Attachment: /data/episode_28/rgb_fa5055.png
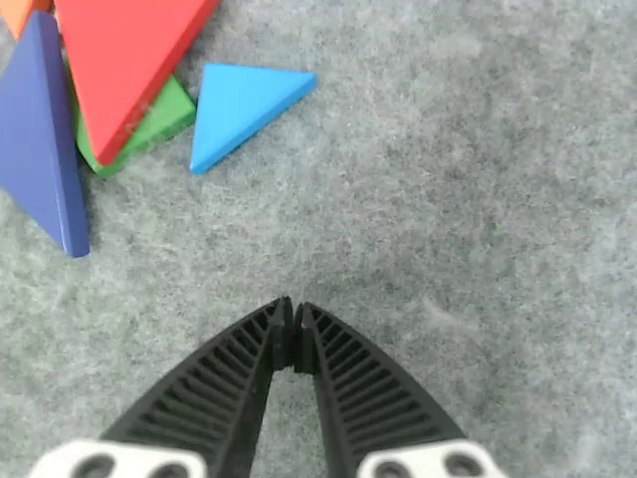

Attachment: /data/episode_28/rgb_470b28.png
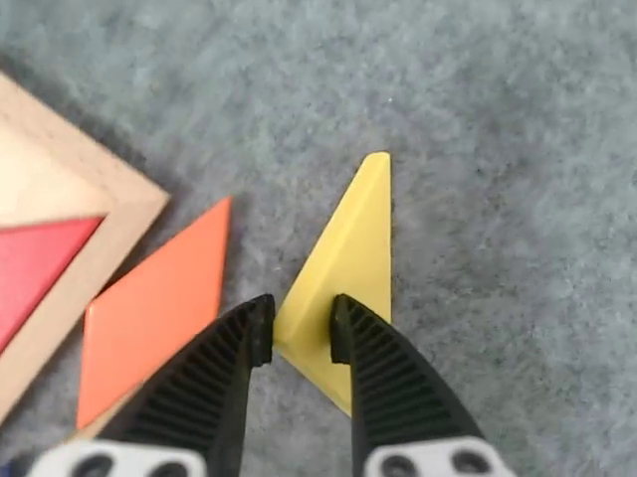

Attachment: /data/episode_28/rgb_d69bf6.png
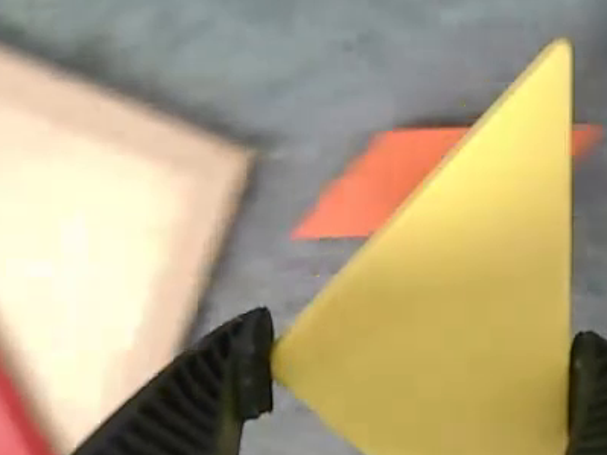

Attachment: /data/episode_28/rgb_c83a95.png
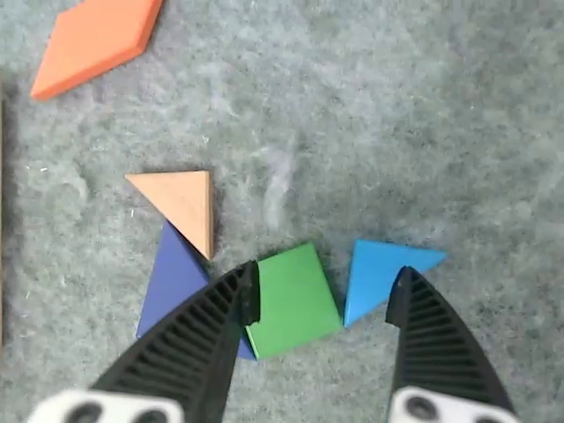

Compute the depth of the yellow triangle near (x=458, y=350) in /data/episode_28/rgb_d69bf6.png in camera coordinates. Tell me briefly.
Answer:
11.2 centimeters.
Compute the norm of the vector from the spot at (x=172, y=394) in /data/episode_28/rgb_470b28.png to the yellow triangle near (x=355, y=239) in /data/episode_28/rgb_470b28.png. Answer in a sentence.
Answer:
It comes to 6.9 centimeters.
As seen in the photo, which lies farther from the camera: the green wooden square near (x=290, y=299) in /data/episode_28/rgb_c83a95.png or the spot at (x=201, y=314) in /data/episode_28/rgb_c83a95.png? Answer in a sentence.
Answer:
The green wooden square near (x=290, y=299) in /data/episode_28/rgb_c83a95.png sits farther back.
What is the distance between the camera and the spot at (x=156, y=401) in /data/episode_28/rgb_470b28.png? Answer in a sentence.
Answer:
The depth is 8.7 centimeters.
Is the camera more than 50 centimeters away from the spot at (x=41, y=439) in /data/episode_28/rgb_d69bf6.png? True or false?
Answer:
False.
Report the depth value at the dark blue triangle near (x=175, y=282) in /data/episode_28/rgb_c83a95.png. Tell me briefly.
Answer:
Somewhere near 16.3 centimeters.
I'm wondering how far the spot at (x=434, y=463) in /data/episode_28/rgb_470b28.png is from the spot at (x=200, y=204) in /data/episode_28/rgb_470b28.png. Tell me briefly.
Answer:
approx 9.6 centimeters
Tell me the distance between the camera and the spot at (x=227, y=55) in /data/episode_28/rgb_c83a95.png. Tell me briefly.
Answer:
Maybe 17.2 centimeters.
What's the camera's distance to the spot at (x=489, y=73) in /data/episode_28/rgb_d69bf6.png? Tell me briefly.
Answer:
Looks like 17.1 centimeters.
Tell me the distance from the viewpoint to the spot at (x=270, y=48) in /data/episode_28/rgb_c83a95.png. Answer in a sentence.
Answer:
I'd estimate 17.0 centimeters.
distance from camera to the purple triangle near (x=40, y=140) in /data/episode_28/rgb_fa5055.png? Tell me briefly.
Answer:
12.9 centimeters.
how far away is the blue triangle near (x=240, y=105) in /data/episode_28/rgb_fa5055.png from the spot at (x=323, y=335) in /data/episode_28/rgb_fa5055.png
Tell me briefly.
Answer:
Somewhere around 7.2 centimeters.
